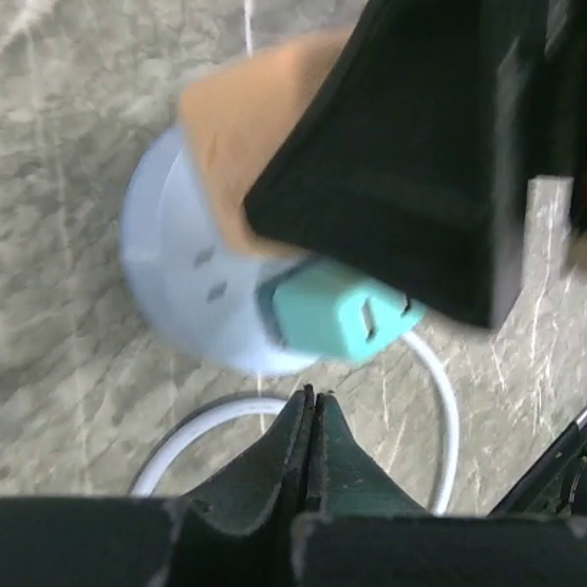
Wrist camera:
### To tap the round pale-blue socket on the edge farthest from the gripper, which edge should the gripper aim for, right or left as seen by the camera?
Left

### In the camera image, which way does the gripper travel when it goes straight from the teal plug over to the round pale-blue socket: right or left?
Left

